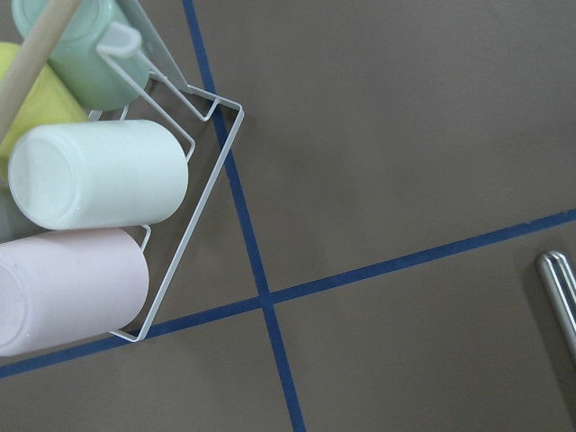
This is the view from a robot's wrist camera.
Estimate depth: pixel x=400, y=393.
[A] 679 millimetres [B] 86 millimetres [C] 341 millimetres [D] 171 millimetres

[C] 341 millimetres

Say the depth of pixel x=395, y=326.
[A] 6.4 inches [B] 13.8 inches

[B] 13.8 inches

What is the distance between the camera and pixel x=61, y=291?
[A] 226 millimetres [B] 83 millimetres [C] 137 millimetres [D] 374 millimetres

[A] 226 millimetres

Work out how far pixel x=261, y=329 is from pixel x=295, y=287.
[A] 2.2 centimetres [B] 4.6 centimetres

[B] 4.6 centimetres

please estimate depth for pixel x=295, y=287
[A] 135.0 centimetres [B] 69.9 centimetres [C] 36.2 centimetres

[C] 36.2 centimetres

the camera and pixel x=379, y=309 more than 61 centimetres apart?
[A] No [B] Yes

[A] No

